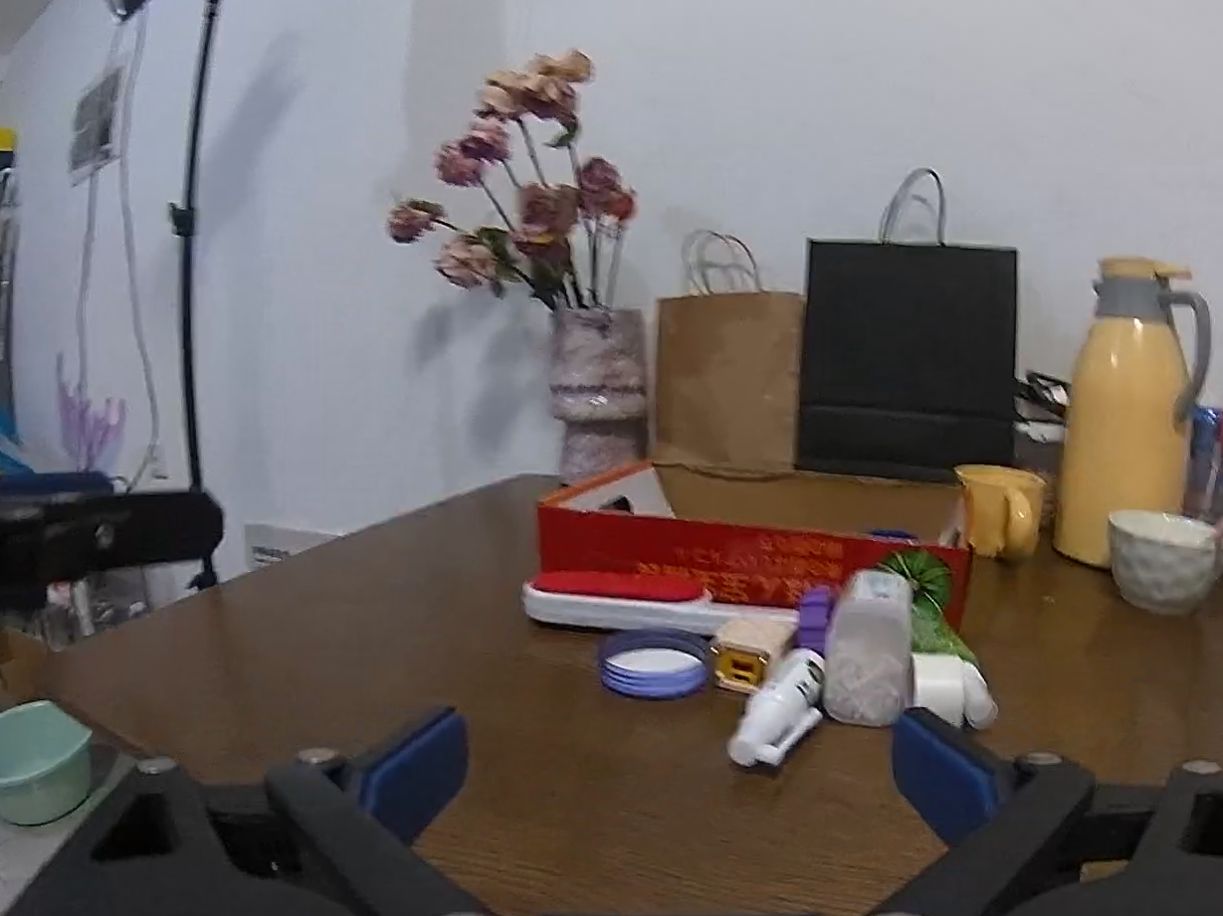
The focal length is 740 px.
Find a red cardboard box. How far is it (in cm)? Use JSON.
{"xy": [761, 539], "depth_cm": 50.8}
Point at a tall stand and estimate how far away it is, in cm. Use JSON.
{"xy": [186, 319], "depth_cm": 89.2}
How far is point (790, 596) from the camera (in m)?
0.513
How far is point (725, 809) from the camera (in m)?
0.314
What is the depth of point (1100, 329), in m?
0.637
